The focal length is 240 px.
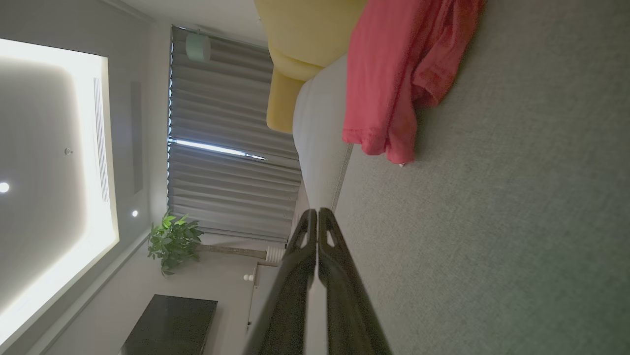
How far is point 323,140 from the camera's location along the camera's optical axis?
2.307 feet

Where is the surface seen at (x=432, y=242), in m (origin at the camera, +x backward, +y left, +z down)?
(-0.174, -0.085, 0.033)

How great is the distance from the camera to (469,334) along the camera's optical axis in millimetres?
136

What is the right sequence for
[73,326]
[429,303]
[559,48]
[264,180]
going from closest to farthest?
[559,48]
[429,303]
[73,326]
[264,180]

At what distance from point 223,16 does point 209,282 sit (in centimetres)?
296.7

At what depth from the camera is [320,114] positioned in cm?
83.8

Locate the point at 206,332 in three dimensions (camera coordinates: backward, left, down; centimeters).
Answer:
(-245.8, 111.9, 138.5)

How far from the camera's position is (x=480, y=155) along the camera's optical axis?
0.486ft

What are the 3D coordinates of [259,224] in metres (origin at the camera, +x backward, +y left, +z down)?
(-4.182, 0.962, 0.473)

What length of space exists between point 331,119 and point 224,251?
11.004ft

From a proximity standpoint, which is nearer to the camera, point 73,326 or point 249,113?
point 73,326

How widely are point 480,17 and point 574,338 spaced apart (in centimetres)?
19.8

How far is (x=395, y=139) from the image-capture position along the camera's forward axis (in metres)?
0.20

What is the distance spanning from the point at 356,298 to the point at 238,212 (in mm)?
4214

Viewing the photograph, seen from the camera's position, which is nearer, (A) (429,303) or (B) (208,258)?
(A) (429,303)

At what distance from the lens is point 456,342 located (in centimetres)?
14.4

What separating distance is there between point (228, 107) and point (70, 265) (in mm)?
2603

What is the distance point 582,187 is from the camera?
0.320 feet

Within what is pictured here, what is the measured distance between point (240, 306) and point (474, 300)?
10.622 ft

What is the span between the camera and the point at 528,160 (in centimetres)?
12.1

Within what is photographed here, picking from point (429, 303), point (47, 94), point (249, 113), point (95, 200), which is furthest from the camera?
point (249, 113)

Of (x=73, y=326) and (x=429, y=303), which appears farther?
(x=73, y=326)

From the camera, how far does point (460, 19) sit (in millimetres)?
159
